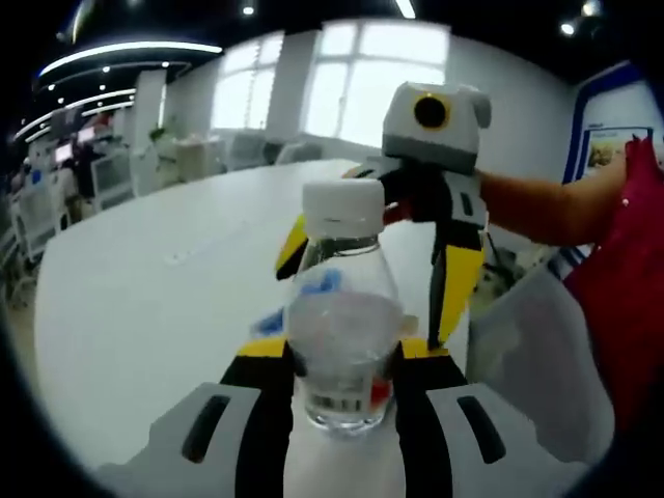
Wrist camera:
From where this photo was taken, how far away is point column 447, row 275 in metres?

0.10 meters

From where this photo was taken, how far away is point column 224, row 94 in metres?

3.02 meters

From where this photo was taken, how far away is point column 331, row 104 in metres?

2.41 meters

From where this photo was taken, how far away is point column 259, row 86 in metres?

2.69 meters

From where this photo was taken, how far away is point column 362, row 394 in metres?

0.08 meters

From where this photo was taken, how far away is point column 302, row 62 in metres?

2.27 meters

Give me the direct distance from point column 259, row 86 to point column 447, row 275. [metres]

3.86 meters

